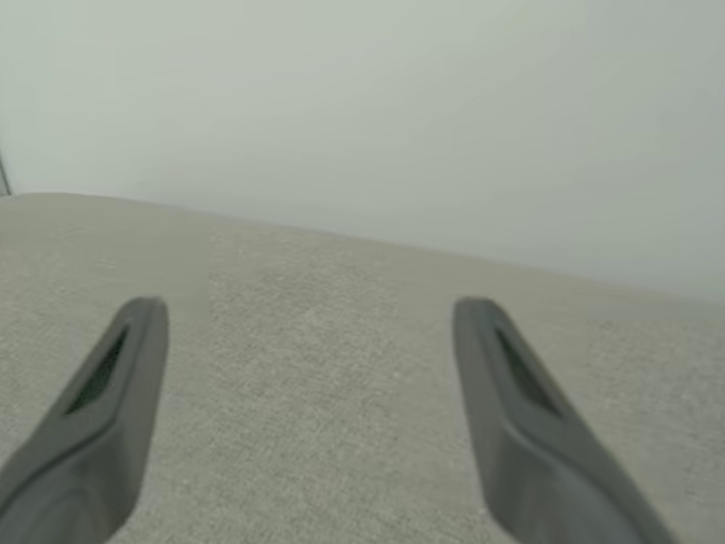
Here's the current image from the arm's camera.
Q1. Is the spot at (341,21) further back in the scene than the spot at (310,241)?
A1. Yes

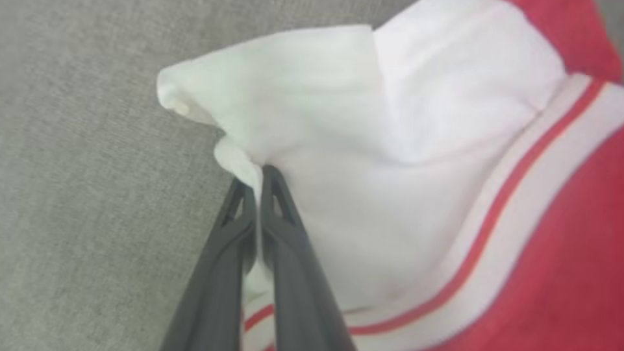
Q2. Is the spot at (24,331) further back in the scene than the spot at (417,165)?
A2. Yes

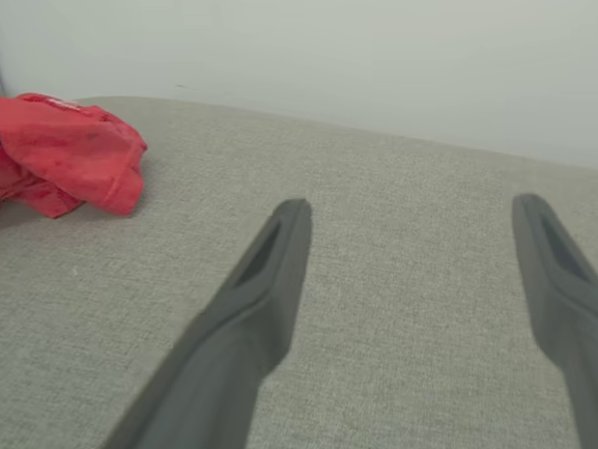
Q3. Is the spot at (37,253) further back in the scene than the spot at (144,360)?
A3. Yes

